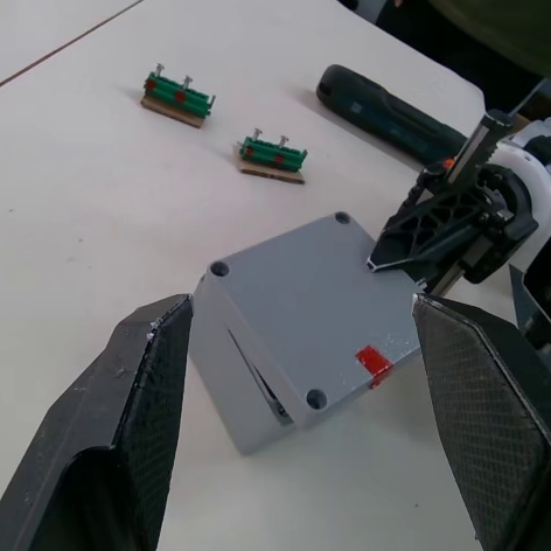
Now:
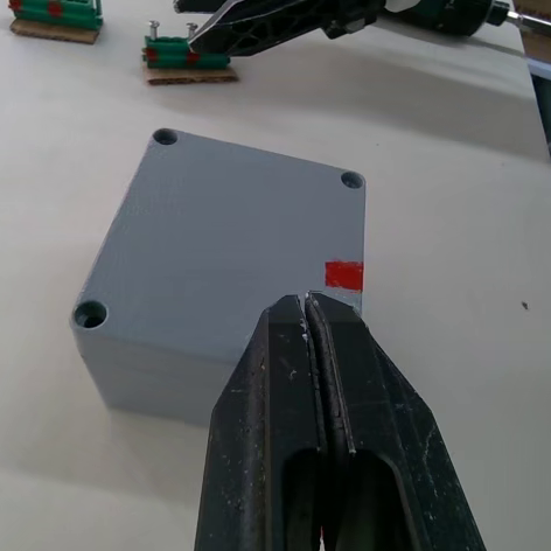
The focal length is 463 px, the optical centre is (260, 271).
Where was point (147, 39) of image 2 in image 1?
[248, 139]
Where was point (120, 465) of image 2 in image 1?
[225, 460]
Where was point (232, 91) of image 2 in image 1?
[298, 190]
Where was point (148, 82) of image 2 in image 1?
[241, 170]
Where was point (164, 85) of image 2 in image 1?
[251, 175]
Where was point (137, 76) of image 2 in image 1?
[231, 163]
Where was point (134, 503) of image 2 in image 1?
[234, 489]
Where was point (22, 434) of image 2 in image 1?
hidden
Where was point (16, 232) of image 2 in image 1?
[148, 270]
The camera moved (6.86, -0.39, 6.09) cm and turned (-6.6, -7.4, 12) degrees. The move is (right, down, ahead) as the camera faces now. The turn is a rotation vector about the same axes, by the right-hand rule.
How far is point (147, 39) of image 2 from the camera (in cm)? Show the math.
Same point in image 1: (248, 139)
Lens distortion: small
With the camera's turn undone = (248, 139) rotated by (6.6, 7.4, -12) degrees = (274, 79)
Parallax in x = 274 - 147 = 127 px
Pixels from centre = 274 - 260 = 14 px
Depth = (focal length * move right - pixels from centre * move ahead) / parallax = (463 * 6.86 - 14 * 6.09) / 127 = (3176.18 - 85.26) / 127 = 3090.92 / 127 = 24.3 cm
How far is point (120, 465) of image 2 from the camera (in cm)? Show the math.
Same point in image 1: (225, 460)
Lens distortion: small
With the camera's turn undone = (225, 460) rotated by (6.6, 7.4, -12) degrees = (318, 398)
Parallax in x = 318 - 120 = 198 px
Pixels from centre = 318 - 260 = 58 px
Depth = (focal length * move right - pixels from centre * move ahead) / parallax = (463 * 6.86 - 58 * 6.09) / 198 = (3176.18 - 353.22) / 198 = 2822.96 / 198 = 14.3 cm
